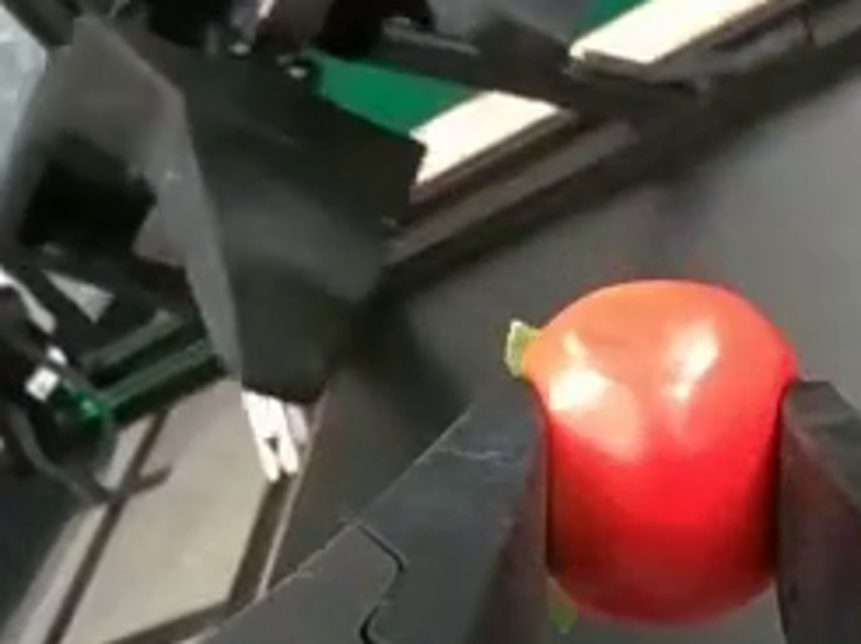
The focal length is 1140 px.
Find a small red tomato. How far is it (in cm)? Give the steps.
Position in the image: (659, 365)
Edge pixels: (659, 281), (659, 621)
Span in the image = 621 − 281 = 340 px
Actual span ≈ 3.0 cm
Depth = focal length × actual span / span in the image = 1140 × 3.0 / 340 = 10.1 cm
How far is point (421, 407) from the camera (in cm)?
52.4
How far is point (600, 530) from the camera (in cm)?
9.7
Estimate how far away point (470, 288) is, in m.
0.580
